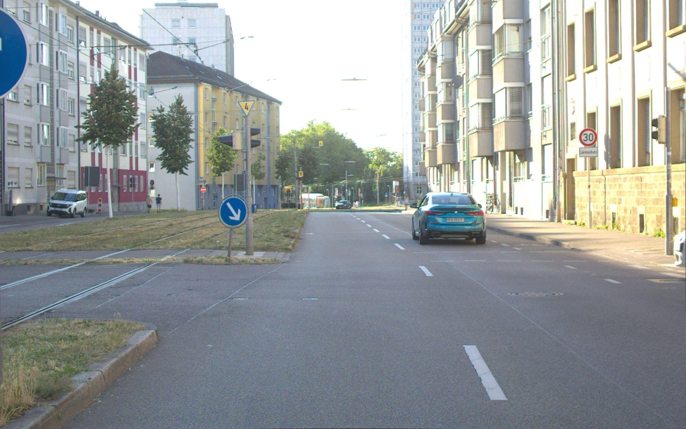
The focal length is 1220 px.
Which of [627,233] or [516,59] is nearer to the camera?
[627,233]

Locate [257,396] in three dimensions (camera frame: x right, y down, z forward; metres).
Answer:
(-0.60, 1.33, 8.81)

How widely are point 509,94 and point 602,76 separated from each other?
14950 mm

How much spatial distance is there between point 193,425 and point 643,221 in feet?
96.0

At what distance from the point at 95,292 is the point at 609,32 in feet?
86.3

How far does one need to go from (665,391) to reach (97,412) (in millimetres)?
4229

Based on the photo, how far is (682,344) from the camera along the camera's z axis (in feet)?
39.4

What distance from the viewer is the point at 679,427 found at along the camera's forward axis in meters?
7.98

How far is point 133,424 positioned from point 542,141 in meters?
45.0

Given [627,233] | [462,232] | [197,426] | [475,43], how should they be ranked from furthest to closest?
[475,43], [627,233], [462,232], [197,426]

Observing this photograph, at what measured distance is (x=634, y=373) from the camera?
33.3 feet

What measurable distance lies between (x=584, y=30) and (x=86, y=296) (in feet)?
103

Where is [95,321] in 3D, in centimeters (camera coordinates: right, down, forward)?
(-263, 118, 1316)

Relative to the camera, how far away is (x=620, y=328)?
13.2 metres

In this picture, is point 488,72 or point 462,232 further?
point 488,72

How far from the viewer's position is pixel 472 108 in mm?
76789

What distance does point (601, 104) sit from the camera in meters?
41.1

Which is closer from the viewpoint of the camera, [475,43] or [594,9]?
[594,9]

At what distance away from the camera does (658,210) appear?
3373cm

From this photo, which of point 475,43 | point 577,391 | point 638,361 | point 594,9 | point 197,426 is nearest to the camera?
point 197,426

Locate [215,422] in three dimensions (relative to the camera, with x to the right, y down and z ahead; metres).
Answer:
(-0.81, 1.36, 7.93)

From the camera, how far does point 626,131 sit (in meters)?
38.1

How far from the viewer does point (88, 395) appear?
26.8 ft
